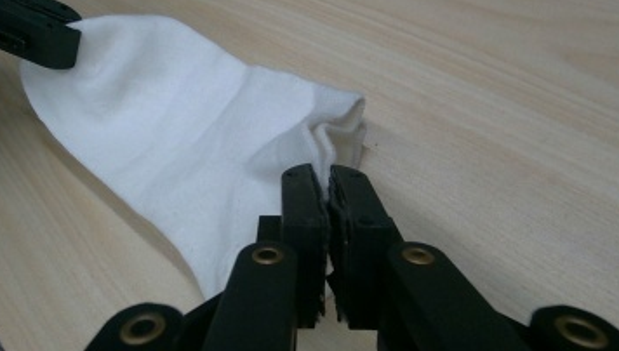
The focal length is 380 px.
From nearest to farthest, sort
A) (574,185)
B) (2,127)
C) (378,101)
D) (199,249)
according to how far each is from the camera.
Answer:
(199,249) < (574,185) < (378,101) < (2,127)

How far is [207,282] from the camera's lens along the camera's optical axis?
0.110 m

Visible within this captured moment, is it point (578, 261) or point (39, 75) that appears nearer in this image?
point (578, 261)

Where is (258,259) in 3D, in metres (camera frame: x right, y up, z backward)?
(-0.010, -0.016, -0.070)

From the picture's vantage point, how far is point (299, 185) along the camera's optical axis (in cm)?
9.2

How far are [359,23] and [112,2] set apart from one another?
16.7 cm

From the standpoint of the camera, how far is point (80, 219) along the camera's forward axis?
172mm

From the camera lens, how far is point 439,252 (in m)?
0.074

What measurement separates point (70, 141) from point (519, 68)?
20.8cm

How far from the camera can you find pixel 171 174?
0.512 ft

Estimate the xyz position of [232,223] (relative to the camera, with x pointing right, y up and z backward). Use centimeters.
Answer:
(-2.4, -1.5, -11.6)

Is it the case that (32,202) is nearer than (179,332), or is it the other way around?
(179,332)

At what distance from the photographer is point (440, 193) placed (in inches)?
5.85

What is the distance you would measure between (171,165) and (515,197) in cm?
13.6

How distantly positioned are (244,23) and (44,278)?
6.39 inches

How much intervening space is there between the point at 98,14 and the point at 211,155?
0.169 metres

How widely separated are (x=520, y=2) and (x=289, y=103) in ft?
0.423

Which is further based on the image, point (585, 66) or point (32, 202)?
point (32, 202)

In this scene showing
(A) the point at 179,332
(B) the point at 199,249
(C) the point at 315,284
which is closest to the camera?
(A) the point at 179,332

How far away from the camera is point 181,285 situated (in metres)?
0.150

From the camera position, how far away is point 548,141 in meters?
0.150

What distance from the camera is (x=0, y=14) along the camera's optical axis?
15.3cm

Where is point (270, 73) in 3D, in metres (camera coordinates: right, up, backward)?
(-0.016, 0.040, -0.148)
